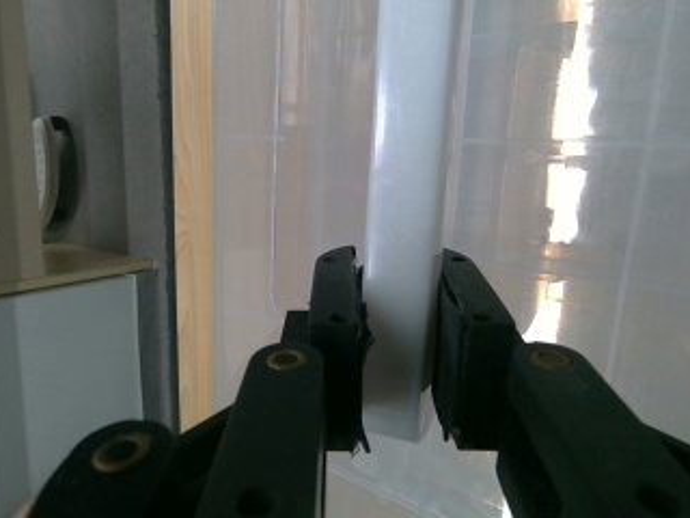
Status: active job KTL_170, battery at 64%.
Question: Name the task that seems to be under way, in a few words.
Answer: Gripping a pale plastic bar

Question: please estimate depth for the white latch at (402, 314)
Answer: Roughly 9.3cm from the viewpoint.

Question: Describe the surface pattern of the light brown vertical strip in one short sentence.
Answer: It has a wood-grain pattern.

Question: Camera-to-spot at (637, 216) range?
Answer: Maybe 24.9cm.

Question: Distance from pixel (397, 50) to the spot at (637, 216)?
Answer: Around 22.0cm.

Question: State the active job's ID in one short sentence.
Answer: The active job's ID is KTL_170.

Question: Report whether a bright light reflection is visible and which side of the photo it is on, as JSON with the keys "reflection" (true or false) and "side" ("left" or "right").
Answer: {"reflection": true, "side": "right"}

